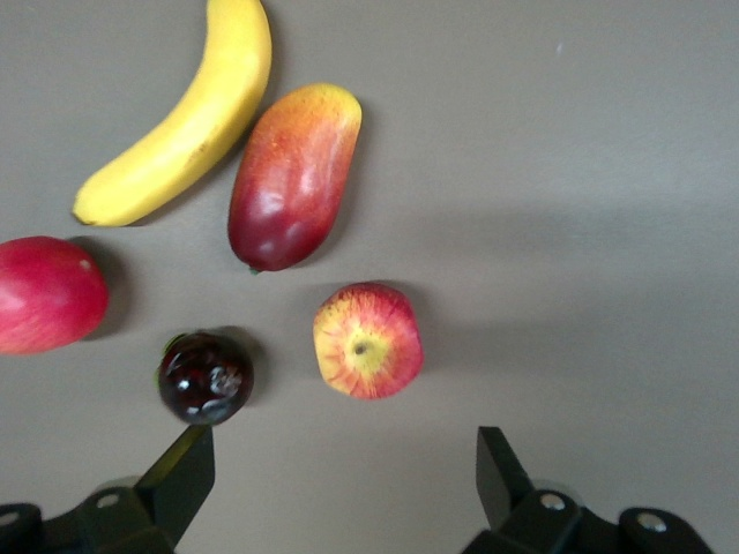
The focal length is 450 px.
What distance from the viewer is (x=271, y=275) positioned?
1.047 feet

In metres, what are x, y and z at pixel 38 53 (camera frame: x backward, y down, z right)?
(-0.302, -0.155, -0.227)

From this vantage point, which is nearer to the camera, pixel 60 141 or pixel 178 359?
pixel 178 359

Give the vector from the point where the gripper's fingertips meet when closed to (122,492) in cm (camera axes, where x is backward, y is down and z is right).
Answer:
(5.7, -1.1, -5.0)

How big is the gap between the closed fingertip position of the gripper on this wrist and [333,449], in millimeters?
184

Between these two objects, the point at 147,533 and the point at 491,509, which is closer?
the point at 147,533

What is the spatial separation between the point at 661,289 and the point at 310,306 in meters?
0.25

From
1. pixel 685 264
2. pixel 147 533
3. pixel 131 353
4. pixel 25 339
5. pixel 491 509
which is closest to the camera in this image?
pixel 147 533

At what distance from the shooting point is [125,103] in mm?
305

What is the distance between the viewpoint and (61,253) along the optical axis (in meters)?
0.28

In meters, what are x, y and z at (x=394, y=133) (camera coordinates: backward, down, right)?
(-0.303, -0.101, 0.014)

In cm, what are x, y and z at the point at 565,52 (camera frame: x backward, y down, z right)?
(-29.3, -15.1, 12.7)

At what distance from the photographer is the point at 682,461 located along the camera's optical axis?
0.33 metres

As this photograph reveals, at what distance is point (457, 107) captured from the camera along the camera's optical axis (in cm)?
29.9

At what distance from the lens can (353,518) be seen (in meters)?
0.34

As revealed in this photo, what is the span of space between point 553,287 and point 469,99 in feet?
0.47

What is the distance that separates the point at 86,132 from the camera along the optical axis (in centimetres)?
30.8

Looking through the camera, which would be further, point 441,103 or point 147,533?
point 441,103

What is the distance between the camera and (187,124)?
0.880 ft

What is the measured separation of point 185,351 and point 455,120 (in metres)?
0.23

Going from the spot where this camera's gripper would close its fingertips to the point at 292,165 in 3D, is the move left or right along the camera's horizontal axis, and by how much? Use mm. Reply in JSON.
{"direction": "left", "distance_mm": 35}

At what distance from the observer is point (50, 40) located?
0.30 meters

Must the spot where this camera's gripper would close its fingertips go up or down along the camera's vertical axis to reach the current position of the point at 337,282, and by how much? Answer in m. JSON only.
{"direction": "up", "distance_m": 0.062}

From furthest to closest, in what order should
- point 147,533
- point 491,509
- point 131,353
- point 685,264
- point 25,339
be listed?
point 131,353
point 685,264
point 25,339
point 491,509
point 147,533

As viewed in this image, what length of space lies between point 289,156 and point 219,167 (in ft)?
0.28

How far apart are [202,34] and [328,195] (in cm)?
15.0

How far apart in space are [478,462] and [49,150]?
0.34m
